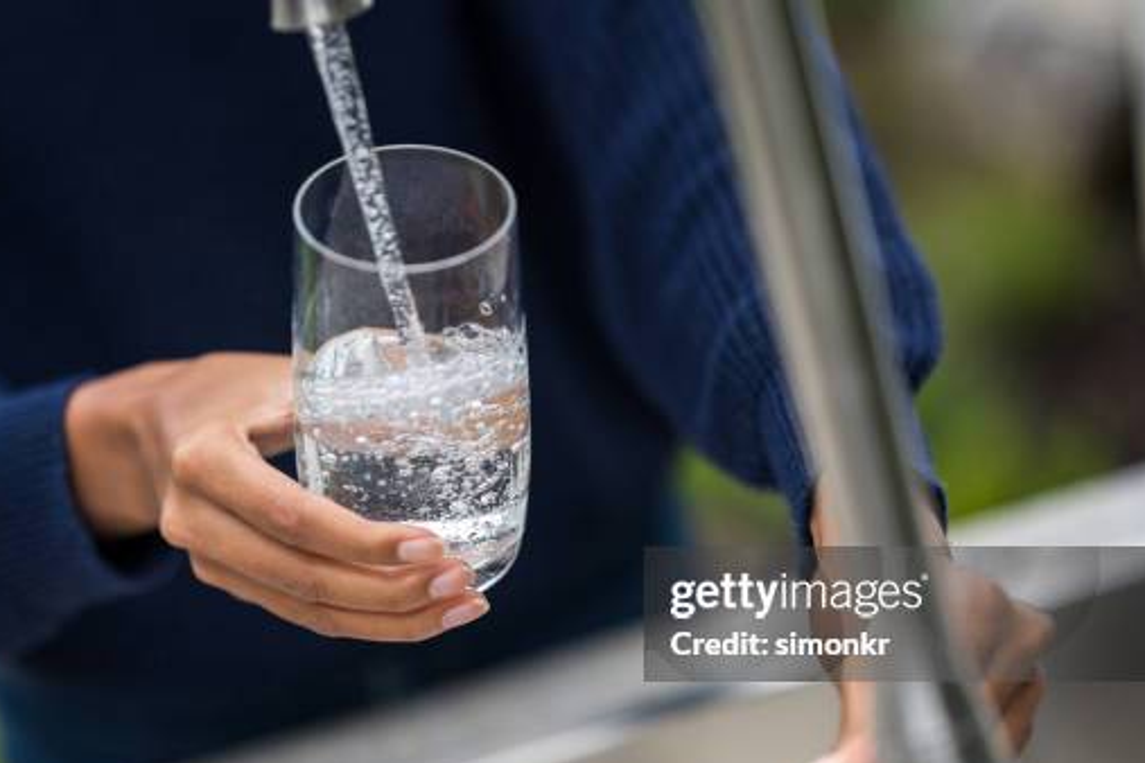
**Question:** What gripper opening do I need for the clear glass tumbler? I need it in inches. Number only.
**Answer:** 2.7

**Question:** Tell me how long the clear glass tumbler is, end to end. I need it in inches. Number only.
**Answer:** 5.2

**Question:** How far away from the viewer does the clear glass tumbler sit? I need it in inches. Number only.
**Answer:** 33.8

